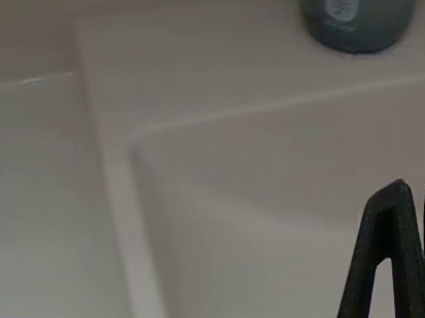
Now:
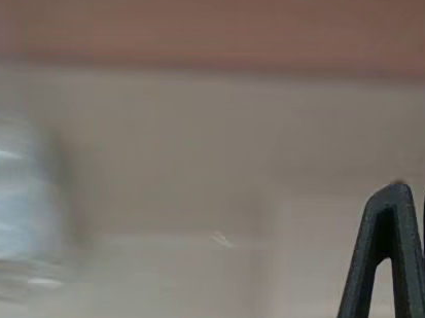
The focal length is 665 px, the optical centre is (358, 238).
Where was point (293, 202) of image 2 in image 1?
[96, 23]
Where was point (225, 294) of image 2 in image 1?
[51, 136]
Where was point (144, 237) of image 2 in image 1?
out of view
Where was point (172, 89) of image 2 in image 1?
out of view
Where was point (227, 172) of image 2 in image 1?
[11, 2]
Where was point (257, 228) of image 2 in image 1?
[65, 60]
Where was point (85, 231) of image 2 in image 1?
out of view
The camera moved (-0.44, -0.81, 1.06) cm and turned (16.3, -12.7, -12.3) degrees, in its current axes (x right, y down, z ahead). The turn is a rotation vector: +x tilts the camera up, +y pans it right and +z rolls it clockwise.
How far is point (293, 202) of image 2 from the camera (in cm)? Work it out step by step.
Match in image 1: (96, 23)
Lens distortion: small
With the camera's turn undone = (96, 23) rotated by (-16.3, 12.7, 12.3) degrees = (291, 194)
Parallax in y = 194 - 202 = -8 px, too small to triangulate
Depth by eye: about 46.1 cm
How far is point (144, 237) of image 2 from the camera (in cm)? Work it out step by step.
Match in image 1: out of view, so can't triangulate
Depth by eye: about 49.7 cm
